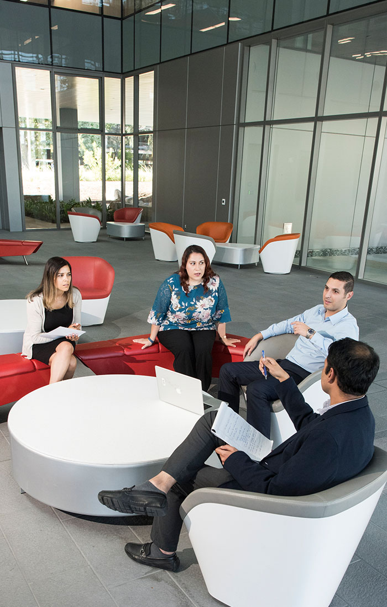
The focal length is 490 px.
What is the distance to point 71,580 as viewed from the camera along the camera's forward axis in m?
2.24

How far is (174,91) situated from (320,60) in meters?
5.24

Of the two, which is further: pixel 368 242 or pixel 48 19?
pixel 48 19

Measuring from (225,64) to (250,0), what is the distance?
4.72 feet

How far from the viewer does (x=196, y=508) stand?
6.55 feet

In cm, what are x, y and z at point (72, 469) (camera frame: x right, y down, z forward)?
(-61, 84, 246)

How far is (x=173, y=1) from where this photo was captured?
1345 centimetres

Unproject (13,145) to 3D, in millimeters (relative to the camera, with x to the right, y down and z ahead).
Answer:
(-5317, -4680, 14383)

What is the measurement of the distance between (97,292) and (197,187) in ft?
26.7

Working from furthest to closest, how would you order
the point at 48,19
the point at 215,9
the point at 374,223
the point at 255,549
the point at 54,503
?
1. the point at 48,19
2. the point at 215,9
3. the point at 374,223
4. the point at 54,503
5. the point at 255,549

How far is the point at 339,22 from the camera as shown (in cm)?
922

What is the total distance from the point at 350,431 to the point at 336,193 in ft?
28.8

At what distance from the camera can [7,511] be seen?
2.70m

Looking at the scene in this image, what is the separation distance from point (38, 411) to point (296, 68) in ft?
32.1

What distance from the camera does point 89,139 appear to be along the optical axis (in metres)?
15.9

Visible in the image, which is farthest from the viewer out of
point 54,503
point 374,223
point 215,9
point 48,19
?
point 48,19

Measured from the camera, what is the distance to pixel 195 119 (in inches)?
514

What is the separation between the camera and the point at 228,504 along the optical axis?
185 centimetres

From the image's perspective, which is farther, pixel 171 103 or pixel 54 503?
pixel 171 103

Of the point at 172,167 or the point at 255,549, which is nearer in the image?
the point at 255,549

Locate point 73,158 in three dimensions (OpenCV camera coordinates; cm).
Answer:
(-384, -466, 1562)

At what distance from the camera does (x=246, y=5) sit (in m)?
11.1

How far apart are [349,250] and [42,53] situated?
10894 millimetres
